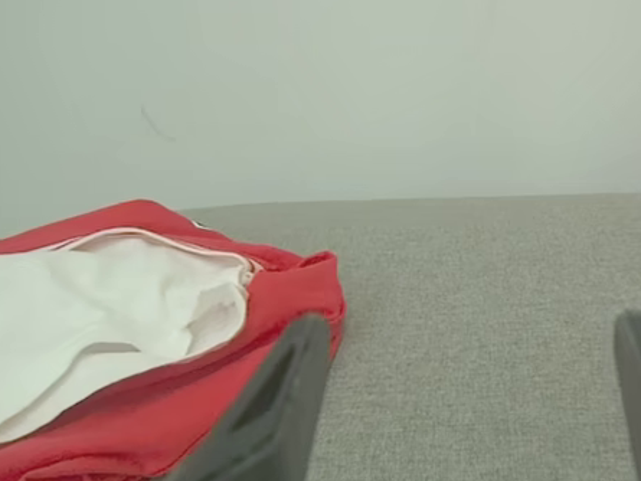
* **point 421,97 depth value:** 63.0 centimeters
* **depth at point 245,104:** 66.6 centimeters
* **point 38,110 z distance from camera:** 70.9 centimeters
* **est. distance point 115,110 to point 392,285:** 41.5 centimeters
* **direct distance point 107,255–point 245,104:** 36.0 centimeters
